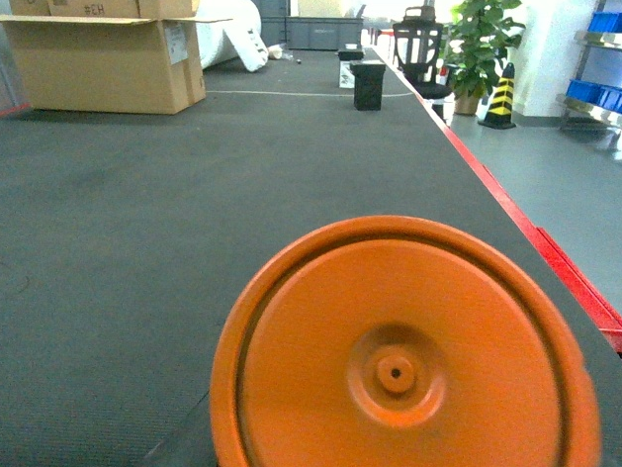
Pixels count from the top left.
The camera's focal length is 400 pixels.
(1) Could you estimate how far the orange cap near [399, 363] is from the camera in inches? Format: JSON
Solution: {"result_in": 2.8}
(2) Could you estimate how far the spot at pixel [438, 391] is from the camera in inches? Format: JSON
Solution: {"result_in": 2.7}
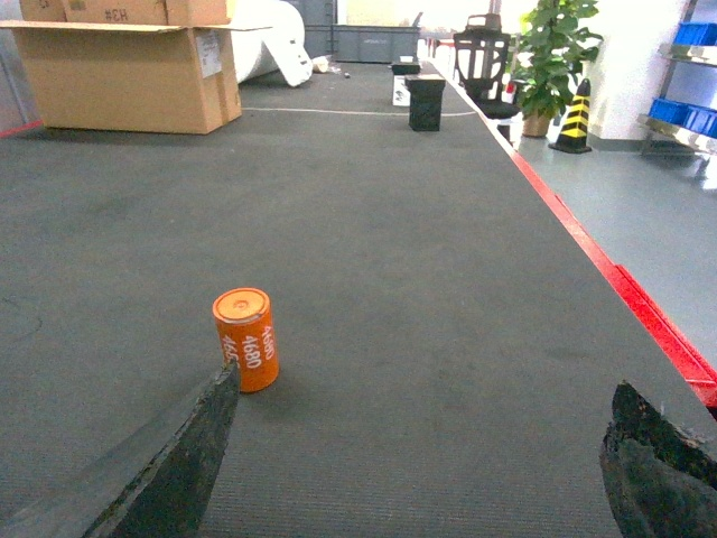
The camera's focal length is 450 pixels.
(3) Could you estimate how far the spot at pixel [698, 516] is from the camera in inches? Format: JSON
Solution: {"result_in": 2.8}
(4) Could you estimate how far the orange cap near [248, 337] is from the camera in inches? Format: JSON
Solution: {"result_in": 14.2}
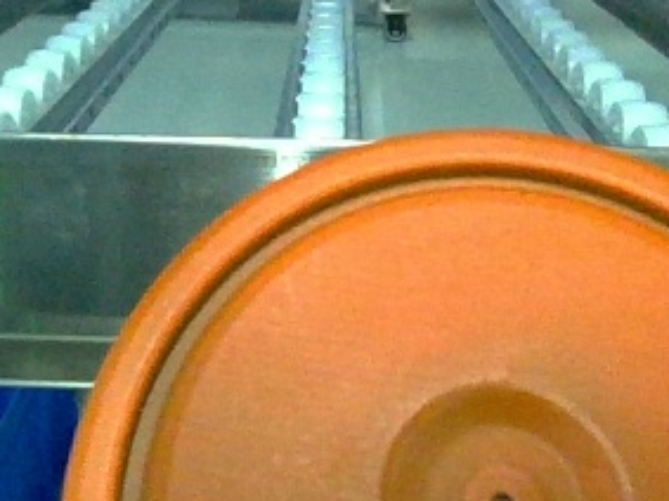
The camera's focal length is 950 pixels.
(5) Could you estimate how far the orange cap near [514, 480] is from the camera in inches? Format: JSON
Solution: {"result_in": 3.2}
(6) Could you estimate how far the spot at pixel [417, 395] is from the camera in inches? Format: JSON
Solution: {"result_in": 3.3}
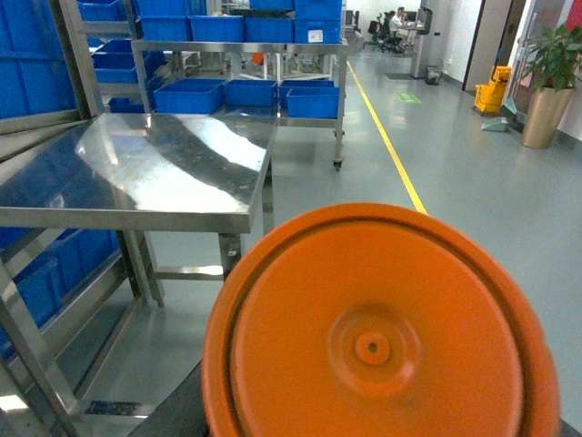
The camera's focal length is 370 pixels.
(7) Could you estimate how far the orange cap near [376, 336] is from the camera in inches? Format: JSON
Solution: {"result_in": 3.2}
(8) Could you estimate how far the spot at pixel [85, 113] is from the camera in inches? Format: JSON
Solution: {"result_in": 42.5}
